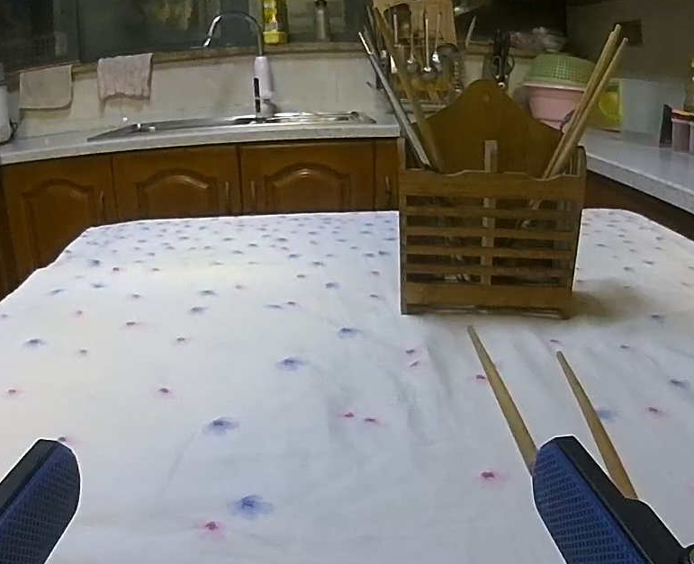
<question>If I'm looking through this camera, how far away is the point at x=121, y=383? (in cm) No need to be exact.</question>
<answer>33 cm.</answer>
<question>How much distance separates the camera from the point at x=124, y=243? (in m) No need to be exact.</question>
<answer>0.62 m.</answer>
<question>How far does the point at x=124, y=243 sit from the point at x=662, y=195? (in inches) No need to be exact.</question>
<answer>30 in.</answer>
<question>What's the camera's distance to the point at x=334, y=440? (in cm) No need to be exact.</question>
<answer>29 cm.</answer>
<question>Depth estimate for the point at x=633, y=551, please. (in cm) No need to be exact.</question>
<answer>7 cm.</answer>
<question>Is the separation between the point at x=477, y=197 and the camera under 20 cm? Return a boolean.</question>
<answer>False</answer>
